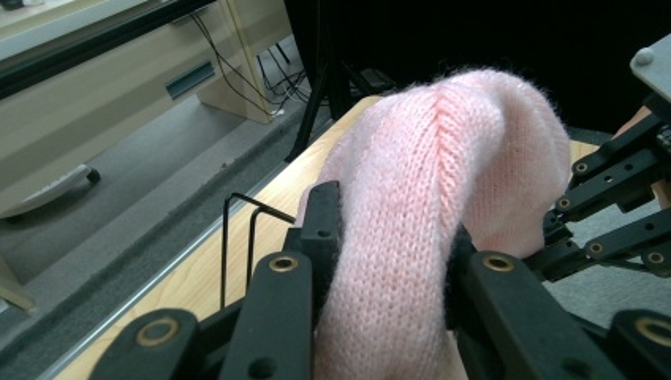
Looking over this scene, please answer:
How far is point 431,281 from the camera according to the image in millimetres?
70

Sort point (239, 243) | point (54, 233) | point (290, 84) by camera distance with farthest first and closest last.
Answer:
point (290, 84) > point (54, 233) > point (239, 243)

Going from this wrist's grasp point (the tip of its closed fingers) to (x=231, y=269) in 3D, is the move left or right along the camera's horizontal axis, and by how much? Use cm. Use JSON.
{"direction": "left", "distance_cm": 13.0}

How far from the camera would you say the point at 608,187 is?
18.2cm

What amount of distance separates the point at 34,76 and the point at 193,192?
2.491 feet

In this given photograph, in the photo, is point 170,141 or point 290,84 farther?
point 290,84

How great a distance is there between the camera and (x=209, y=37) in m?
1.322

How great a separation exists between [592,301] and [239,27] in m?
1.481

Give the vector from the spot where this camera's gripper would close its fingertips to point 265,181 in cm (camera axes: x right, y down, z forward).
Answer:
(-30.0, -4.3, 129.1)

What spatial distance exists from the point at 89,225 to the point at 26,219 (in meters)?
0.344

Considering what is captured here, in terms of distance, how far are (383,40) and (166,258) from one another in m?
1.111

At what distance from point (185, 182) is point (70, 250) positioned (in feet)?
1.580

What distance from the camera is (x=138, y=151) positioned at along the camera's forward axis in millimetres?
1701

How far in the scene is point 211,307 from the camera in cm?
36.6

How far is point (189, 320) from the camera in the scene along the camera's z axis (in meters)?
0.060

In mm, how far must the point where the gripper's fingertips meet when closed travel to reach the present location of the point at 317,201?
24

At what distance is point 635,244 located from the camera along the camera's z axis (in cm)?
16.7

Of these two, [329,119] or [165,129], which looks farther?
[165,129]

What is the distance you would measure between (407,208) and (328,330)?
0.031m

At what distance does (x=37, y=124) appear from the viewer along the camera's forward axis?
3.273ft

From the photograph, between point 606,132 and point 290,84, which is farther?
point 290,84

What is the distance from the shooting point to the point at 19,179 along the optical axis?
1011mm

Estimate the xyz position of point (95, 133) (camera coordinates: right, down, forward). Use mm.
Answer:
(-795, -186, 1126)

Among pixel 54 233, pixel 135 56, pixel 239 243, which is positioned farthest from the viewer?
pixel 54 233

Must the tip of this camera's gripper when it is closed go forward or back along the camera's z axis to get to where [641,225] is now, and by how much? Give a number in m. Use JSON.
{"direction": "forward", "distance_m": 0.055}

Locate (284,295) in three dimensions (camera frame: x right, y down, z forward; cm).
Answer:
(-1.0, 1.9, 6.3)

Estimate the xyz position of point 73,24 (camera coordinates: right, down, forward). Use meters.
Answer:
(-0.739, -0.466, 0.959)
